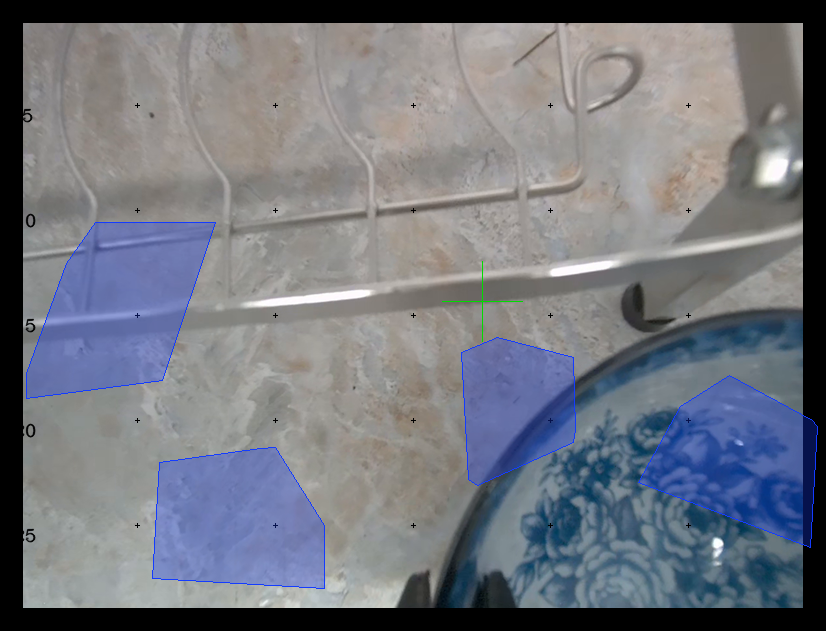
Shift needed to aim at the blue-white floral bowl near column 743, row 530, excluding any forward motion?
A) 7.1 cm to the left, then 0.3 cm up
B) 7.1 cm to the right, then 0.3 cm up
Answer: B
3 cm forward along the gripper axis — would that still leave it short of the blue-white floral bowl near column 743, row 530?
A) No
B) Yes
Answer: A
